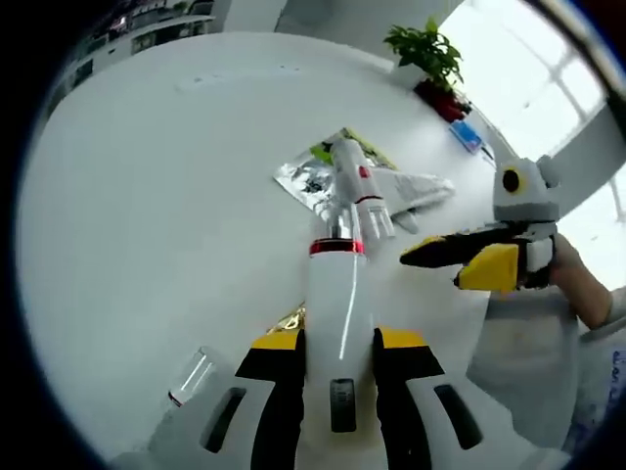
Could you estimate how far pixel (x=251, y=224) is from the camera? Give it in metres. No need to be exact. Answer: 0.16 metres
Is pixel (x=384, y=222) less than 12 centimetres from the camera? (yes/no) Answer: no
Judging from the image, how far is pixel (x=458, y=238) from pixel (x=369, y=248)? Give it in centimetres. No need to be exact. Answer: 9 centimetres
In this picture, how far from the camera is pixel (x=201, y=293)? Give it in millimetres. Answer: 123 millimetres
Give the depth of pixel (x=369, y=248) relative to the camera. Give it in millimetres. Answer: 200 millimetres
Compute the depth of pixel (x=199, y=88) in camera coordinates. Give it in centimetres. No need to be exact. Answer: 21 centimetres
